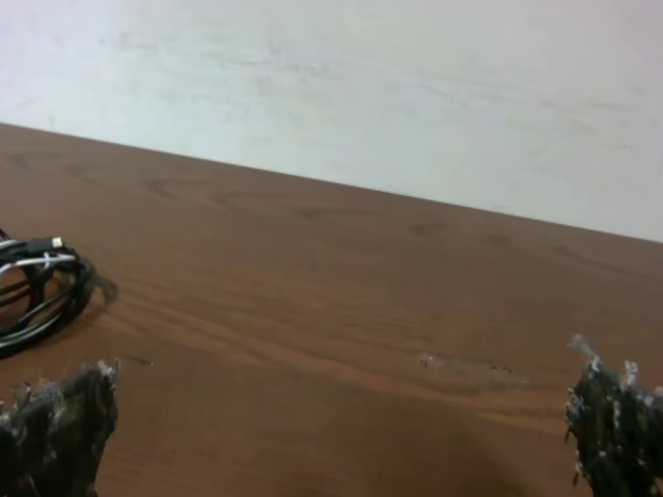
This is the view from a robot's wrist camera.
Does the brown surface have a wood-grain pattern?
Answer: Yes, it does.
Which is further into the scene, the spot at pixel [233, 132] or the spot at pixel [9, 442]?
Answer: I think the spot at pixel [233, 132].
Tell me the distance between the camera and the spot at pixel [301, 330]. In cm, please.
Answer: The spot at pixel [301, 330] sits about 36.9 cm away.
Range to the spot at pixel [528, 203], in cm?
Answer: It's roughly 59.3 cm from the lens.
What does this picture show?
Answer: A brown wood-grain surface against a pale wall, with coiled cables at the left and two dark, frayed gripper fingers at the bottom corners.
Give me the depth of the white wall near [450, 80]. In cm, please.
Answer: About 54.0 cm from the camera.
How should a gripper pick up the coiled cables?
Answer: Grasp several loops together and lift gently.
